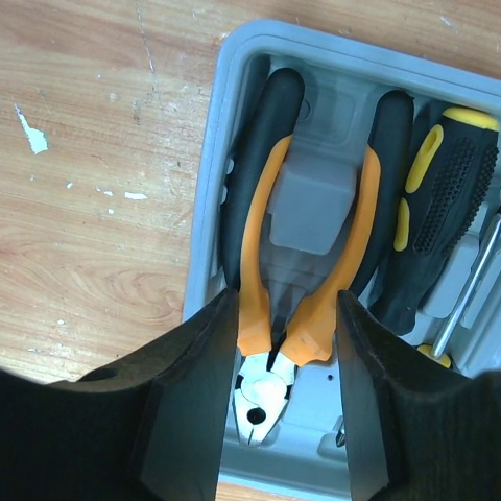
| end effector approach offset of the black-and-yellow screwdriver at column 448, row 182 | 15 millimeters |
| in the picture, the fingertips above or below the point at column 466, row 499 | Above |
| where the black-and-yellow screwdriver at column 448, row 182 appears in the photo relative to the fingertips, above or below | Above |
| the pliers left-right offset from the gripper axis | Left: 9 millimeters |
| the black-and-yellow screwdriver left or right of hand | Right |
